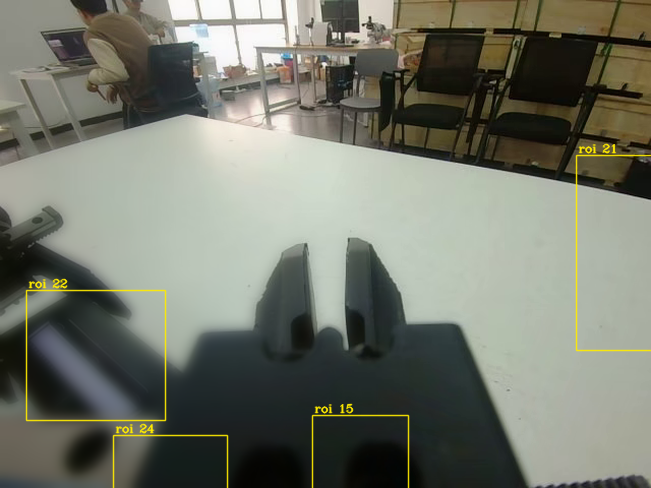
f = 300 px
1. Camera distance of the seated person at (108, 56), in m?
1.58
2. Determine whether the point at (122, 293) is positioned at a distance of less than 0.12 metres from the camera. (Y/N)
N
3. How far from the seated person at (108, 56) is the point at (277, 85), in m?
3.14
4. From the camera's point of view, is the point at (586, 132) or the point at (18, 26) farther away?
point at (18, 26)
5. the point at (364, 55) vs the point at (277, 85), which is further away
point at (277, 85)
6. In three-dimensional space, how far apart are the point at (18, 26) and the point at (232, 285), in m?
3.77
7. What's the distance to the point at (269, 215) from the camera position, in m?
0.41
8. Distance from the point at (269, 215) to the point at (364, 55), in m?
2.47
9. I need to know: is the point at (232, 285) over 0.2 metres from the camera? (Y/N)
Y
